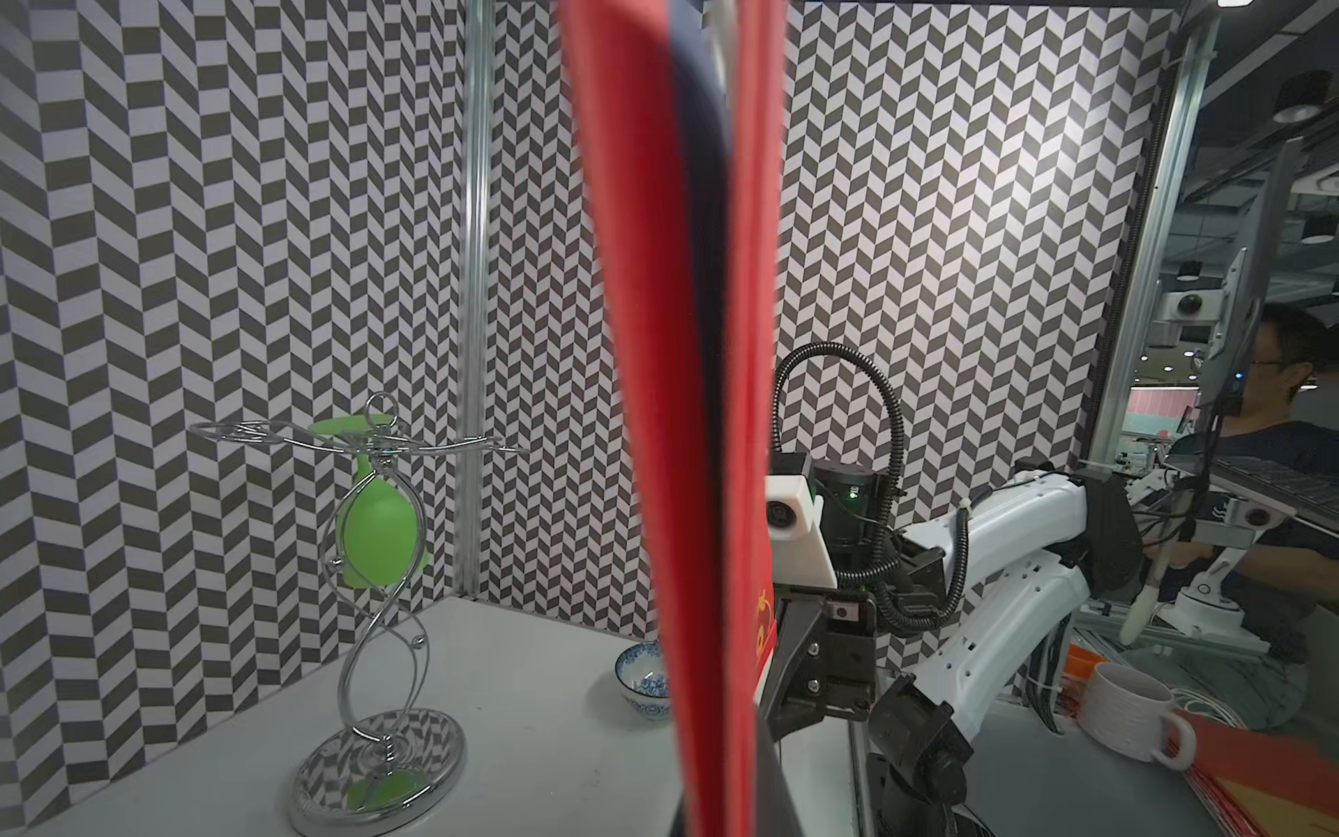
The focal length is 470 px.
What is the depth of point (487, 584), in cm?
91.0
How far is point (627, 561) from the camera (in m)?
0.849
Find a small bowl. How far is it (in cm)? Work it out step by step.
Location: (639, 667)
Opposite edges: (636, 645), (647, 718)
Span in pixels = √((647 − 636)² + (718 − 645)²) = 74 px
True span ≈ 9.5 cm
Distance from the camera = focal length × true span / span in pixels = 470 × 9.5 / 74 = 60.3 cm
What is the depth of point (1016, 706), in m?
0.721
